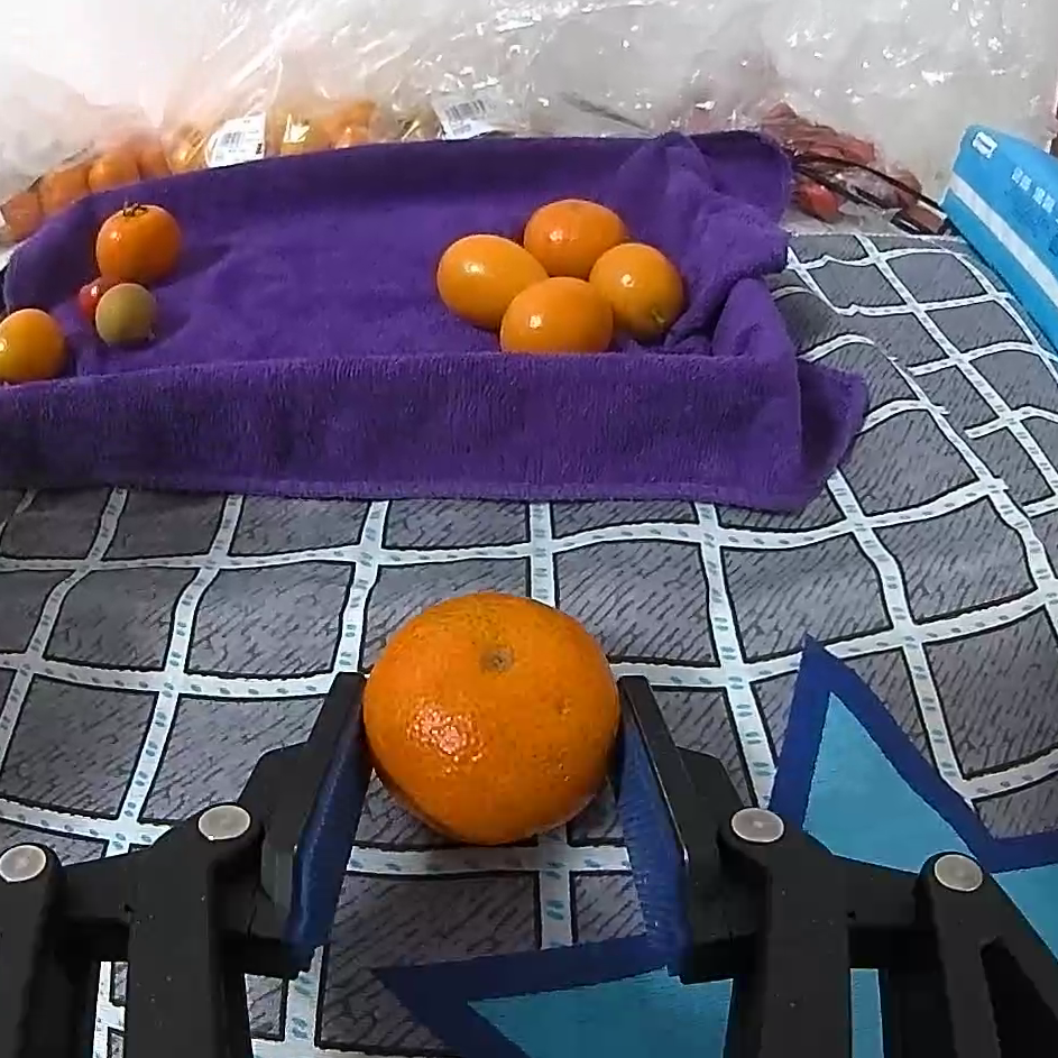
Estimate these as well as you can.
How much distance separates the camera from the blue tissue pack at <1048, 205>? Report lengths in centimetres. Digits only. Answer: 19.6
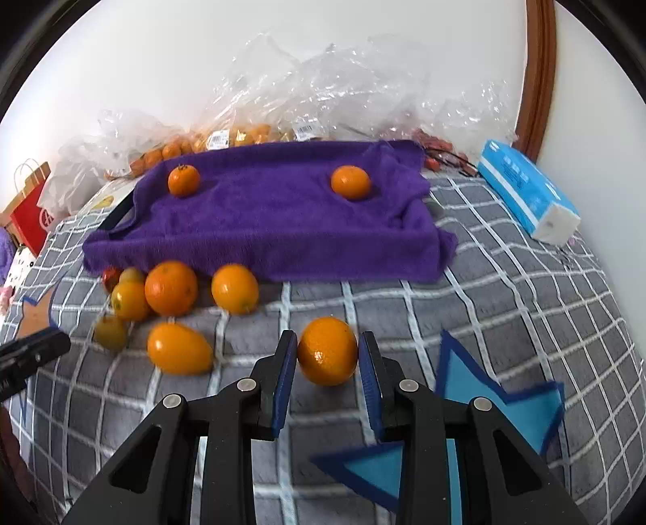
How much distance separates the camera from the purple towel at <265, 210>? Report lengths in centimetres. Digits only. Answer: 23.1
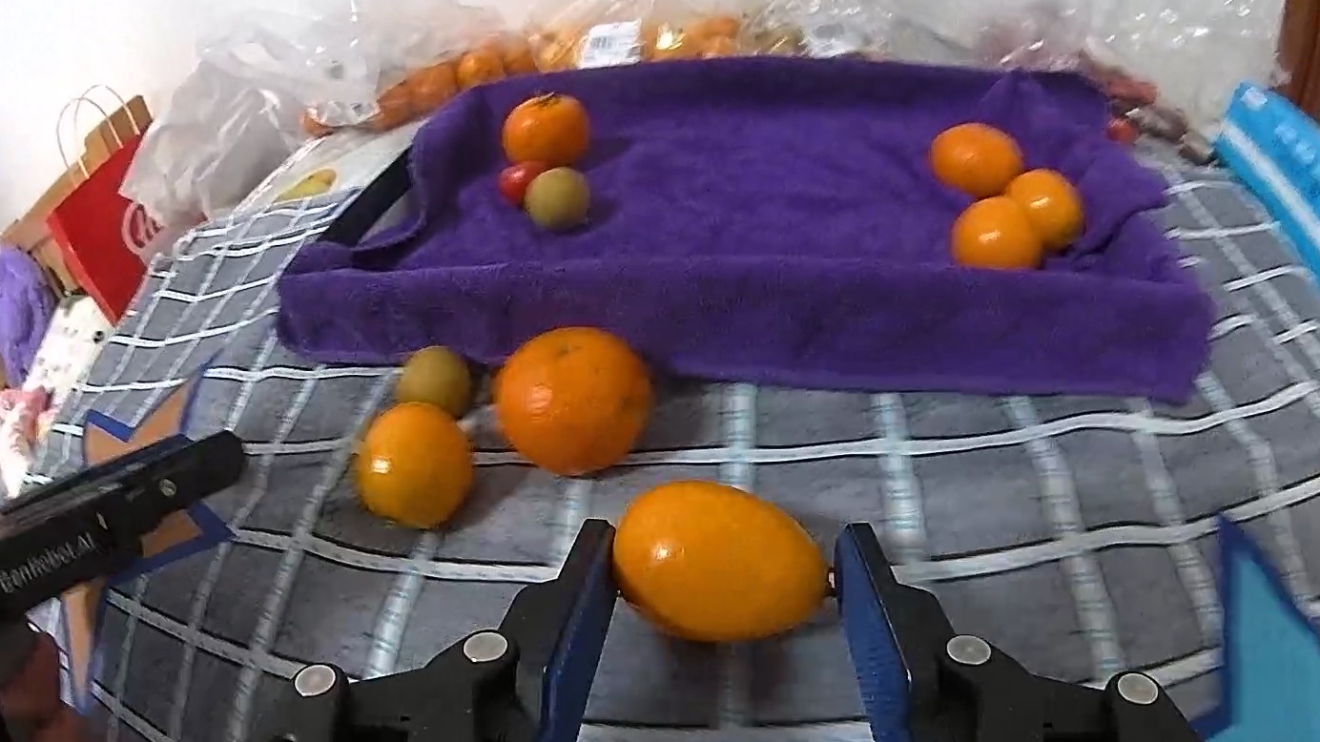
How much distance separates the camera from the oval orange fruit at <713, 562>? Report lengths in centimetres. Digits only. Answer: 9.9
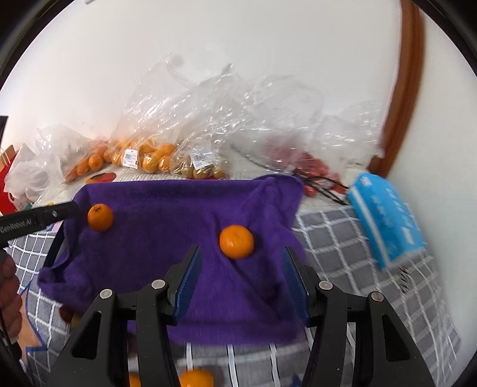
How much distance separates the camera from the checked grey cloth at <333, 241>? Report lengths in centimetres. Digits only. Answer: 23.6
